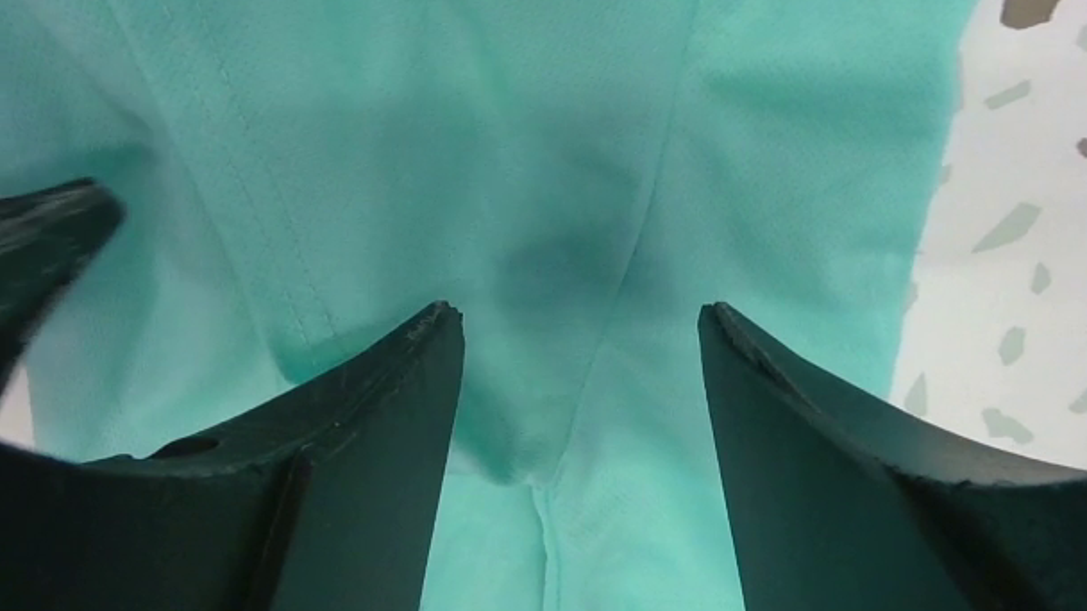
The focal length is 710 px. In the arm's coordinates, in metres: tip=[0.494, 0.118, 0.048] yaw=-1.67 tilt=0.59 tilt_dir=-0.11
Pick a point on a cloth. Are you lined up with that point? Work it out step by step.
Cloth: at (583, 66)
Going straight down, the gripper lands at: (577, 284)
Error right in the picture ~ 0.001 m
Error up in the picture ~ 0.051 m
Picture right, in the arm's axes = (cos(yaw), sin(yaw)) = (cos(-1.67), sin(-1.67)) = (-0.099, -0.995)
Picture up, in the arm's axes = (-sin(yaw), cos(yaw)) = (0.995, -0.099)
Move = error right * picture right + error up * picture up = 0.001 * (-0.099, -0.995) + 0.051 * (0.995, -0.099) = (0.051, -0.006) m
Goal = tip + move = (0.494, 0.118) + (0.051, -0.006) = (0.545, 0.112) m
Length of the move = sqrt(0.051**2 + (-0.006)**2) = 0.051 m
Lined up (within 0.02 m)? 0.051 >= 0.02, so no
